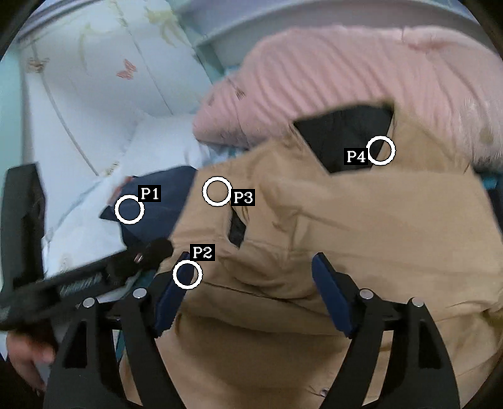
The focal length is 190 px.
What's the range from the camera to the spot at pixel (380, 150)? 18.5 centimetres.
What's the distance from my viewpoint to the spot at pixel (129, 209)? 32.4 centimetres.
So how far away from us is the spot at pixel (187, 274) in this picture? 10.0 centimetres.
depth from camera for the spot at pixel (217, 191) 26.4 centimetres.
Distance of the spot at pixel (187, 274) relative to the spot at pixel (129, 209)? 30.3 centimetres.
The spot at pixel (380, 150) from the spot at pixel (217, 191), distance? 21.9 centimetres.
